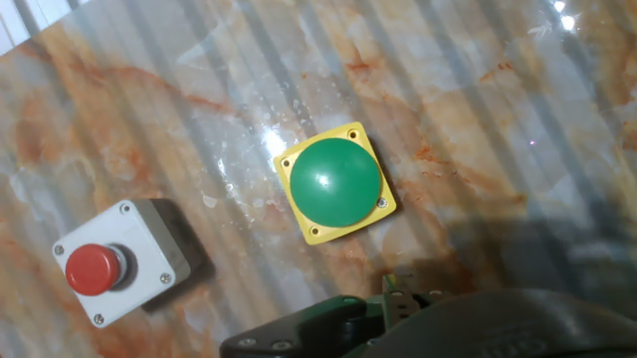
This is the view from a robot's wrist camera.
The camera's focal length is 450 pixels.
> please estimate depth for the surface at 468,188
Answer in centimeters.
About 38.1 centimeters from the camera.
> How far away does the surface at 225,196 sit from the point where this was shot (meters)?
It's about 0.393 meters away.
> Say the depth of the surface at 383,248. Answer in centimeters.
Approximately 38.5 centimeters.
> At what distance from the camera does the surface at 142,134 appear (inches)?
Approximately 15.7 inches.
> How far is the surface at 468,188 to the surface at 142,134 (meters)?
Close to 0.286 meters.
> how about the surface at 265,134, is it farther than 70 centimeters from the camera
nope
